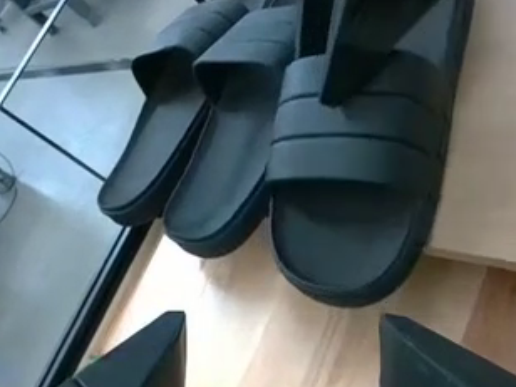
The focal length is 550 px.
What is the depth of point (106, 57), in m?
3.10
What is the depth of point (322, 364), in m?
0.36
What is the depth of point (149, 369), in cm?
7.8
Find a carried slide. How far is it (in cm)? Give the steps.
Position in the image: (216, 208)
Endpoints: (206, 257), (256, 13)
Size in the image = √((256 − 206)² + (257 − 13)²) = 249 px
Actual size ≈ 18.8 cm
Depth = focal length × actual size / size in the image = 550 × 18.8 / 249 = 41.5 cm
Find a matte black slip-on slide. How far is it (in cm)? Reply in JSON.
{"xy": [143, 180], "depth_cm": 44.9}
